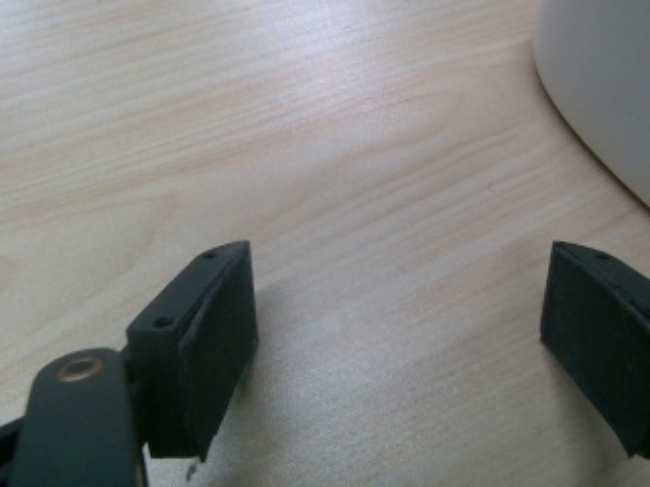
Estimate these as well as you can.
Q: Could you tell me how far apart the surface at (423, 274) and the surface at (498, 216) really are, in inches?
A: 1.4 in
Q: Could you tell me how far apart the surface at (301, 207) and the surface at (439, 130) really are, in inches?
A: 2.4 in
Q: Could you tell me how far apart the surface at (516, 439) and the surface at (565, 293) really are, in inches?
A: 1.8 in
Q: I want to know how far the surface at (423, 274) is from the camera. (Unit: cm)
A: That's 13.4 cm.
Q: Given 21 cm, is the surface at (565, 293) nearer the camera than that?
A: Yes.
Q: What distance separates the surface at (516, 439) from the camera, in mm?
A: Around 109 mm.
